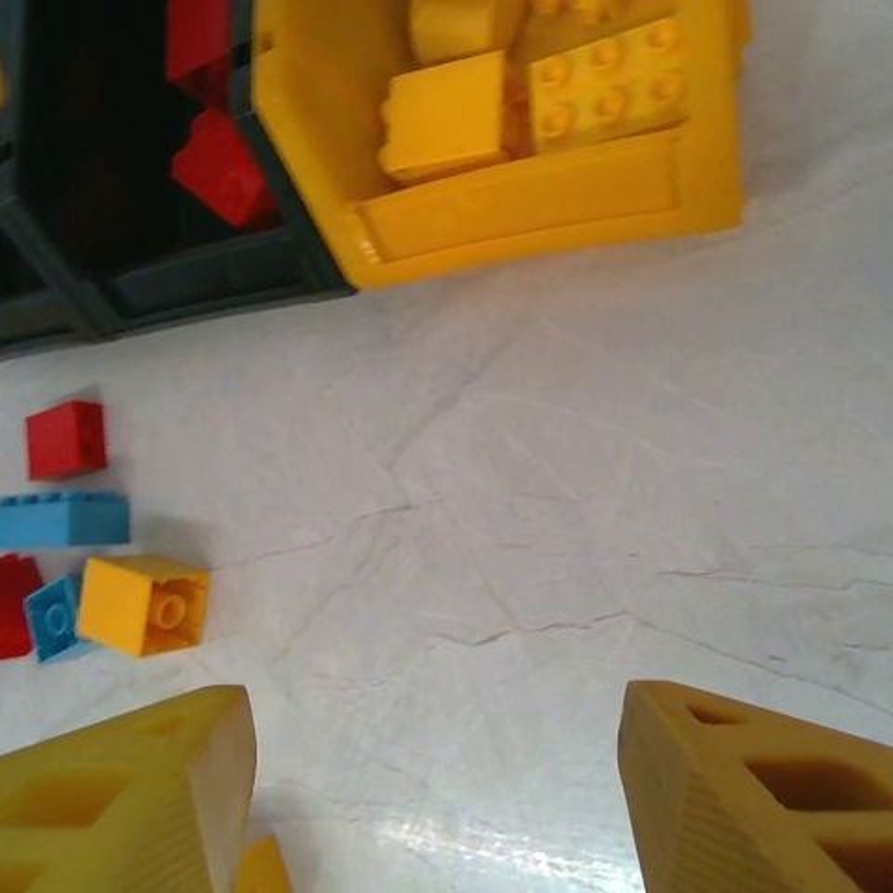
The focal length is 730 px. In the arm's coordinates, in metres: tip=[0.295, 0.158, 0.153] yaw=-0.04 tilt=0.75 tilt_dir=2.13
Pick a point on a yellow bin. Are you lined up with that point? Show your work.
Yellow bin: pixel (330, 56)
Going straight down, the gripper lands at: (655, 623)
Gap right in the image ≈ -0.074 m
Gap up in the image ≈ 0.170 m
Image right, in the arm's axes = (cos(yaw), sin(yaw)) = (cos(-0.04), sin(-0.04)) = (0.999, -0.040)
Image up, in the arm's axes = (-sin(yaw), cos(yaw)) = (0.040, 0.999)
Move = gap right × image right + gap up × image up = -0.074 × (0.999, -0.040) + 0.170 × (0.040, 0.999) = (-0.067, 0.173) m
Goal = tip + move = (0.295, 0.158) + (-0.067, 0.173) = (0.228, 0.331) m
Distance to move = √((-0.067)² + 0.173²) = 0.186 m
Lined up (within 0.02 m)? 0.186 ≥ 0.02, so no
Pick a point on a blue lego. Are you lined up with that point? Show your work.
Blue lego: pixel (66, 519)
Going straight down, the gripper lands at: (655, 623)
Gap right in the image ≈ -0.232 m
Gap up in the image ≈ 0.037 m
Image right, in the arm's axes = (cos(yaw), sin(yaw)) = (cos(-0.04), sin(-0.04)) = (0.999, -0.040)
Image up, in the arm's axes = (-sin(yaw), cos(yaw)) = (0.040, 0.999)
Move = gap right × image right + gap up × image up = -0.232 × (0.999, -0.040) + 0.037 × (0.040, 0.999) = (-0.230, 0.046) m
Goal = tip + move = (0.295, 0.158) + (-0.230, 0.046) = (0.065, 0.204) m
Distance to move = √((-0.230)² + 0.046²) = 0.235 m
Lined up (within 0.02 m)? 0.235 ≥ 0.02, so no
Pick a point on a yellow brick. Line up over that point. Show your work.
Yellow brick: pixel (144, 603)
Going straight down, the gripper lands at: (655, 623)
Gap right in the image ≈ -0.184 m
Gap up in the image ≈ 0.004 m
Image right, in the arm's axes = (cos(yaw), sin(yaw)) = (cos(-0.04), sin(-0.04)) = (0.999, -0.040)
Image up, in the arm's axes = (-sin(yaw), cos(yaw)) = (0.040, 0.999)
Move = gap right × image right + gap up × image up = -0.184 × (0.999, -0.040) + 0.004 × (0.040, 0.999) = (-0.184, 0.011) m
Goal = tip + move = (0.295, 0.158) + (-0.184, 0.011) = (0.111, 0.169) m
Distance to move = √((-0.184)² + 0.011²) = 0.184 m
Lined up before moving (within 0.02 m)? 0.184 ≥ 0.02, so no
